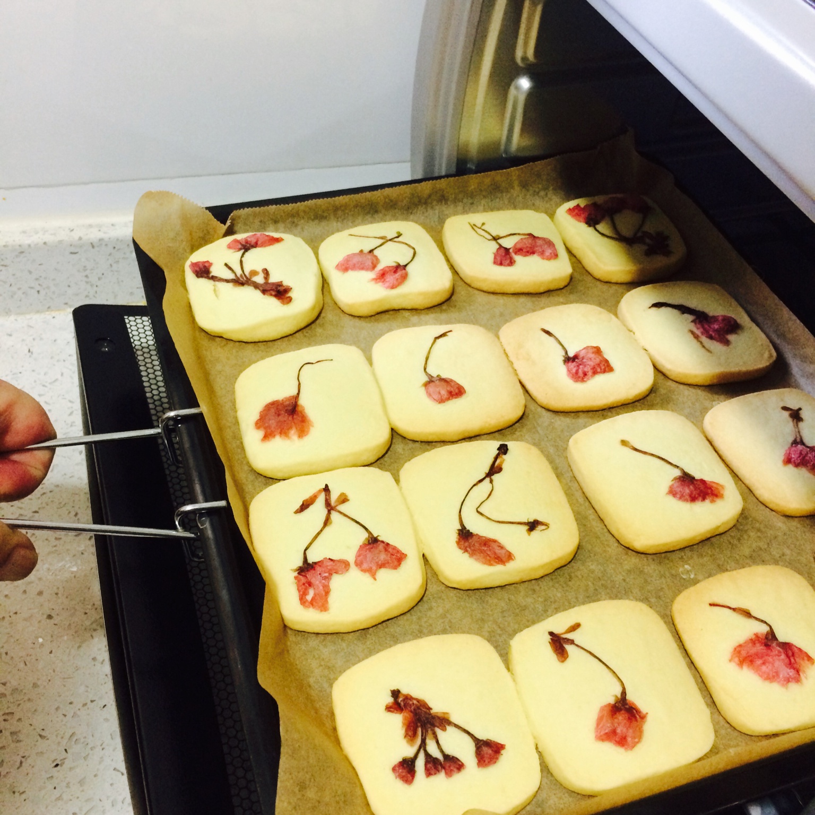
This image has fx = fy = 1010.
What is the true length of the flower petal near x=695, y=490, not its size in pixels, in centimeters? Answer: Roughly 1.6 centimeters
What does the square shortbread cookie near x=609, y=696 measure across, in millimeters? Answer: Roughly 53 millimeters
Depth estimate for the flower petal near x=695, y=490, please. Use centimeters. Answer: Roughly 29.5 centimeters
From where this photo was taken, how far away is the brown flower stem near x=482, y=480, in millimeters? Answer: Roughly 296 millimeters
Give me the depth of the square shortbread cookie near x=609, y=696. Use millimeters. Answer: Roughly 262 millimeters
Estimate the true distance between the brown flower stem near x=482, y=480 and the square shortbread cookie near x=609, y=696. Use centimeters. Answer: Roughly 7.0 centimeters
